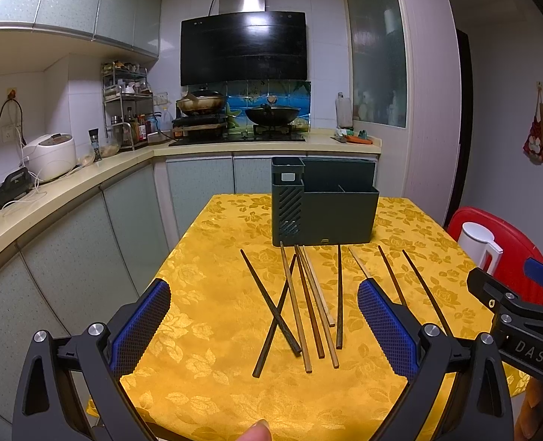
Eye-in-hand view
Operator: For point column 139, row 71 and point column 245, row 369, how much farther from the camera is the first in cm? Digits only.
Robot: 94.2
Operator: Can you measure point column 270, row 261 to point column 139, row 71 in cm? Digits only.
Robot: 162.2
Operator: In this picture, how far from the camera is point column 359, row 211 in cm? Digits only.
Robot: 42.6
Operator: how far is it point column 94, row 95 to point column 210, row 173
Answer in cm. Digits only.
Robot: 88.6
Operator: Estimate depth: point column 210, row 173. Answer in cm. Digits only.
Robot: 112.6
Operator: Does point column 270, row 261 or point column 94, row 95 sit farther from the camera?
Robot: point column 94, row 95
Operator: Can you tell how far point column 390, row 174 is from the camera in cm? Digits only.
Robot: 98.0
